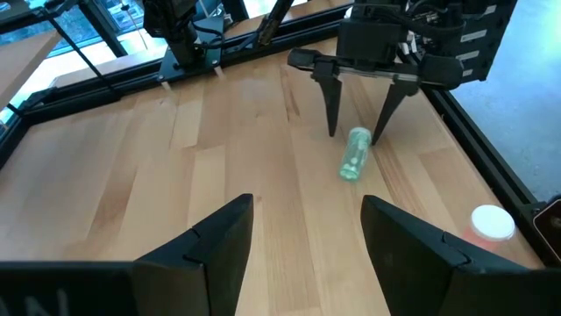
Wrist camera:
- Distance from the white cap near [493, 226] to the bottle near [355, 156] (inches)? Round it.
= 6
- will need to grip the bottle near [355, 156], how wide is it
Use inches. Round it.
= 1
- From the image, estimate how long the bottle near [355, 156] really is. Use inches. Round it.
= 3
- Which is at less depth: the bottle near [355, 156] or the white cap near [493, 226]?
= white cap
